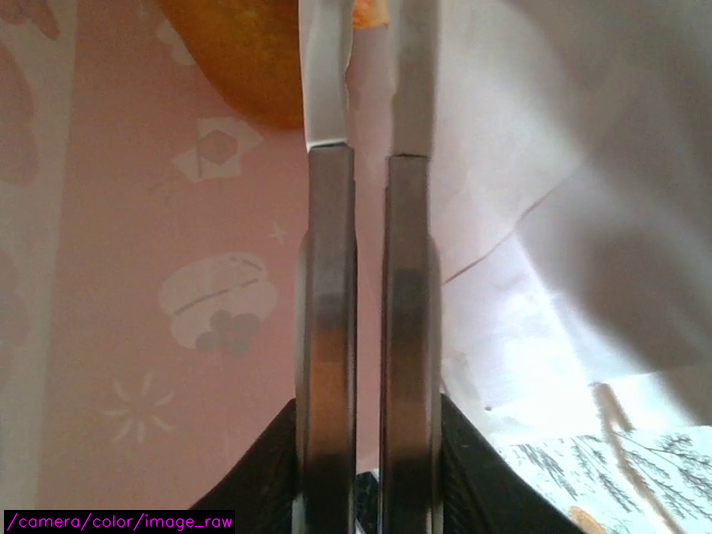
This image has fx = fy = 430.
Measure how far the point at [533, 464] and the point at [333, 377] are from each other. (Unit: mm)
252 mm.
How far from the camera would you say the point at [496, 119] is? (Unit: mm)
163 mm.
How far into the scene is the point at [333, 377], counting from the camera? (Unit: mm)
75 mm.
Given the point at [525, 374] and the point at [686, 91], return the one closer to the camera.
The point at [686, 91].
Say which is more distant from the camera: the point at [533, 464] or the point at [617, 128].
The point at [533, 464].
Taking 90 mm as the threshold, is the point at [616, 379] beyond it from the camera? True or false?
True.
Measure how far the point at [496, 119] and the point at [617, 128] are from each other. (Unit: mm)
47 mm.
